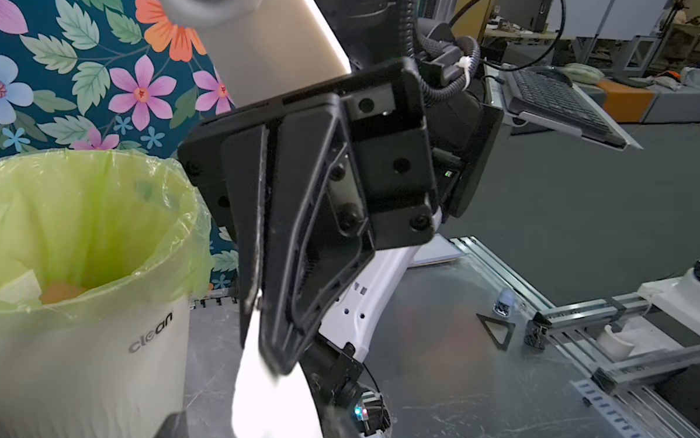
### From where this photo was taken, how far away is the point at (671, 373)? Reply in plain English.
The point at (671, 373) appears at a camera distance of 81.6 cm.

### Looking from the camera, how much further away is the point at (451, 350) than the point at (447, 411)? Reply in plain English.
Subtracting the depth of the point at (447, 411) from that of the point at (451, 350) gives 10.8 cm.

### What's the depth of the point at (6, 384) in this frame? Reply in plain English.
The point at (6, 384) sits 25.2 cm from the camera.

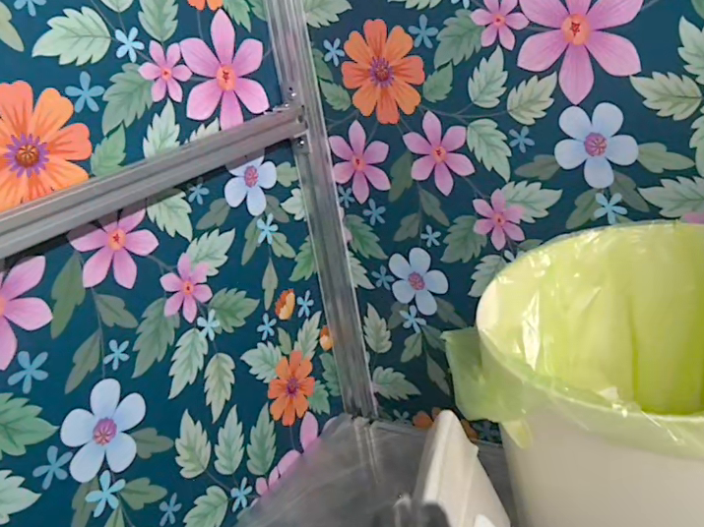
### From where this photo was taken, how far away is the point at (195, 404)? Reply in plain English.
The point at (195, 404) appears at a camera distance of 76.6 cm.

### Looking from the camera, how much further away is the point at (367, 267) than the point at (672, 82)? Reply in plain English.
Subtracting the depth of the point at (672, 82) from that of the point at (367, 267) gives 30.8 cm.

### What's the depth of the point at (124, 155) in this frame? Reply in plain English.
The point at (124, 155) sits 67.4 cm from the camera.

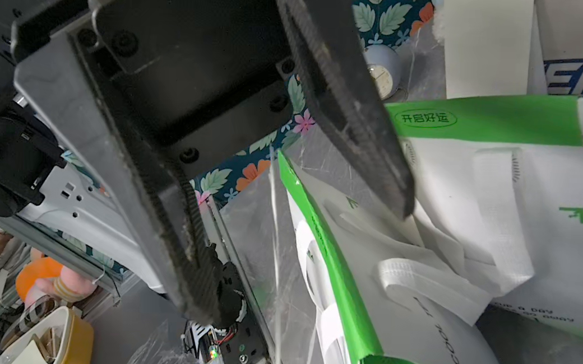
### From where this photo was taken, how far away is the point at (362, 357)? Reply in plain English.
The point at (362, 357) appears at a camera distance of 19.0 cm.

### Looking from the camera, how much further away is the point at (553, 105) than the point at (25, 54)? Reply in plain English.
Subtracting the depth of the point at (25, 54) from that of the point at (553, 105) gives 10.2 cm.

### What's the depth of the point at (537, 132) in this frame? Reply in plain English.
The point at (537, 132) sits 23.7 cm from the camera.

